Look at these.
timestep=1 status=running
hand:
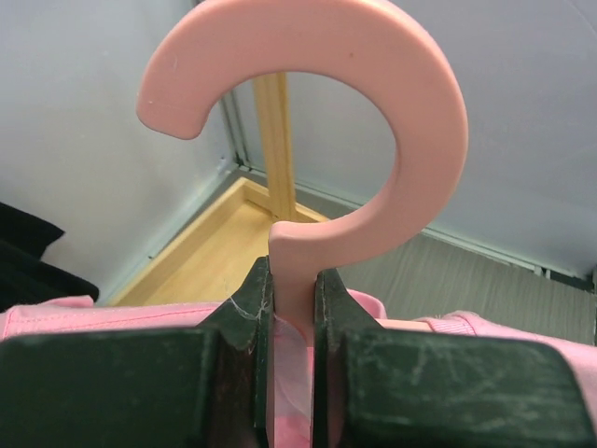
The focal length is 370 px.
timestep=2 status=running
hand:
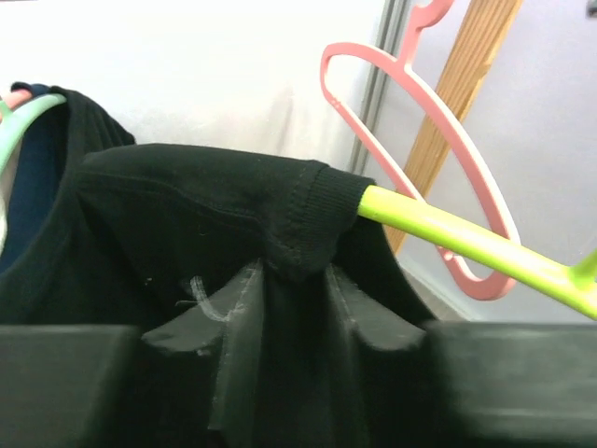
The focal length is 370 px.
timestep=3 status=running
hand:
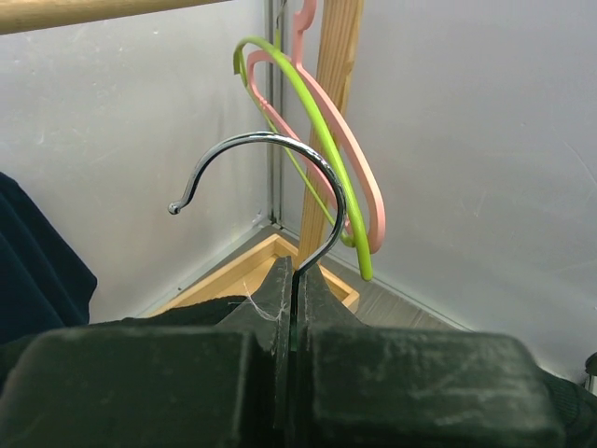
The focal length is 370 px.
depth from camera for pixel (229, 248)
~86.1 cm
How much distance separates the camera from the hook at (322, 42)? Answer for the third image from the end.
~6.9 cm
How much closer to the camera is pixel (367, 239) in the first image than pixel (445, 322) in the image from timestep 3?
61.0 cm
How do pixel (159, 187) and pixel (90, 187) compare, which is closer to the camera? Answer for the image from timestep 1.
pixel (90, 187)
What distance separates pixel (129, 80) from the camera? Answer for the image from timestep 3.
~50.3 cm
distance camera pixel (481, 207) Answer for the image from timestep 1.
~64.1 cm
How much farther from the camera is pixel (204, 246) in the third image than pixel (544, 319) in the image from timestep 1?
24.2 cm
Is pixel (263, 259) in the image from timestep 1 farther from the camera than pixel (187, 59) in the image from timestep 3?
no
